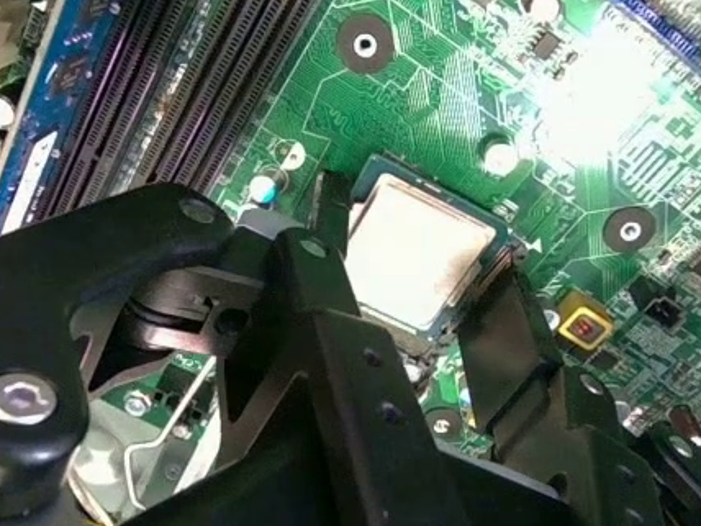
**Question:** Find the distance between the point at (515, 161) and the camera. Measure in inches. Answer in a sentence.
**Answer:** Measured from the camera, the point at (515, 161) is 5.6 inches away.

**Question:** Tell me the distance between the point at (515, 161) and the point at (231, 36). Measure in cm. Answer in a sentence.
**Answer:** The segment joining the point at (515, 161) and the point at (231, 36) has a length of 6.5 centimetres.

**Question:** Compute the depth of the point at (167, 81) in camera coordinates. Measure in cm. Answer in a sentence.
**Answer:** The range from the camera to the point at (167, 81) is 14.1 centimetres.

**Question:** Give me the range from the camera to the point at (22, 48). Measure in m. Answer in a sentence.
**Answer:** The camera is separated from the point at (22, 48) by 0.135 metres.

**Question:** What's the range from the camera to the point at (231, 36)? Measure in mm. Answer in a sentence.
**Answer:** The distance from the camera to the point at (231, 36) is 134 millimetres.

